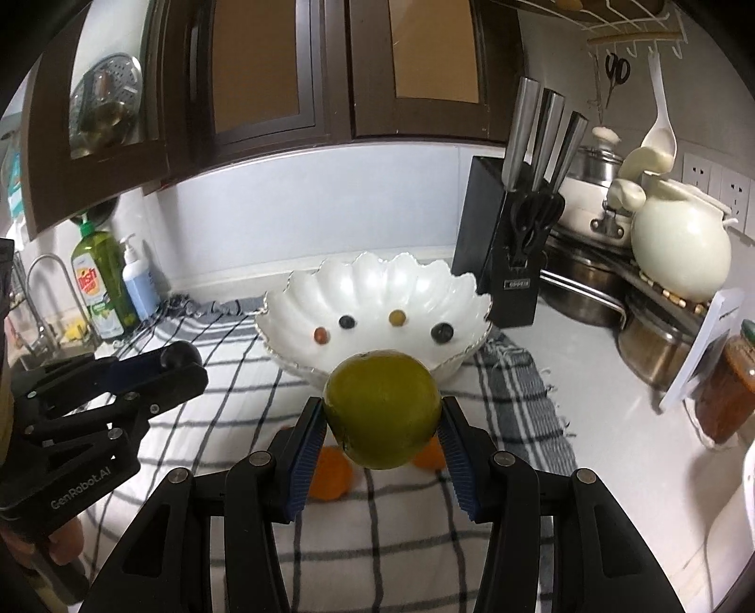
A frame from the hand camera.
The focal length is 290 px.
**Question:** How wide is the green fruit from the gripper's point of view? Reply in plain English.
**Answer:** 44 millimetres or so.

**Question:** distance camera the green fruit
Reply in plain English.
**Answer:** That's 99 millimetres.

